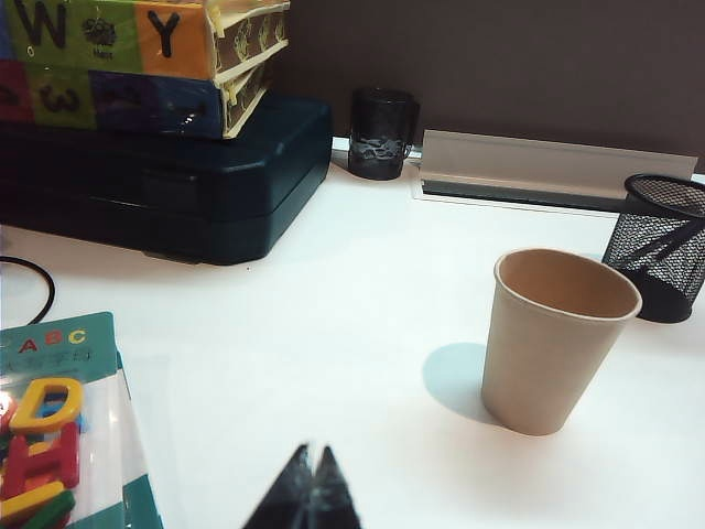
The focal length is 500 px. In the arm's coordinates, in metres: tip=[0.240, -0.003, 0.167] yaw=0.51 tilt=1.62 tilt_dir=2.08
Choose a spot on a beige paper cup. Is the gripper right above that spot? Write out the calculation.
Beige paper cup: at (556, 336)
Going straight down, the gripper lands: below the picture
Offset right in the picture ~ 0.110 m
Offset up in the picture ~ 0.144 m
Picture right, in the arm's axes = (cos(yaw), sin(yaw)) = (cos(0.51), sin(0.51)) = (0.873, 0.488)
Picture up, in the arm's axes = (-sin(yaw), cos(yaw)) = (-0.488, 0.873)
Move = offset right * picture right + offset up * picture up = 0.110 * (0.873, 0.488) + 0.144 * (-0.488, 0.873) = (0.026, 0.179) m
Target = tip + move = (0.240, -0.003) + (0.026, 0.179) = (0.266, 0.176) m
Distance to move = sqrt(0.026**2 + 0.179**2) = 0.181 m
Lined up (within 0.02 m)? 0.181 >= 0.02, so no
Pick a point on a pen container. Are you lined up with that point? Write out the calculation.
Pen container: at (666, 248)
Going straight down, the gripper lands: below the picture
Offset right in the picture ~ 0.249 m
Offset up in the picture ~ 0.290 m
Picture right, in the arm's axes = (cos(yaw), sin(yaw)) = (cos(0.51), sin(0.51)) = (0.873, 0.488)
Picture up, in the arm's axes = (-sin(yaw), cos(yaw)) = (-0.488, 0.873)
Move = offset right * picture right + offset up * picture up = 0.249 * (0.873, 0.488) + 0.290 * (-0.488, 0.873) = (0.076, 0.375) m
Target = tip + move = (0.240, -0.003) + (0.076, 0.375) = (0.316, 0.372) m
Distance to move = sqrt(0.076**2 + 0.375**2) = 0.383 m
Lined up (within 0.02 m)? 0.383 >= 0.02, so no
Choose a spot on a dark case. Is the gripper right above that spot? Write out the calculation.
Dark case: at (166, 182)
Going straight down, the gripper lands: below the picture
Offset right in the picture ~ -0.143 m
Offset up in the picture ~ 0.312 m
Picture right, in the arm's axes = (cos(yaw), sin(yaw)) = (cos(0.51), sin(0.51)) = (0.873, 0.488)
Picture up, in the arm's axes = (-sin(yaw), cos(yaw)) = (-0.488, 0.873)
Move = offset right * picture right + offset up * picture up = -0.143 * (0.873, 0.488) + 0.312 * (-0.488, 0.873) = (-0.277, 0.203) m
Target = tip + move = (0.240, -0.003) + (-0.277, 0.203) = (-0.037, 0.200) m
Distance to move = sqrt((-0.277)**2 + 0.203**2) = 0.343 m
Lined up (within 0.02 m)? 0.343 >= 0.02, so no
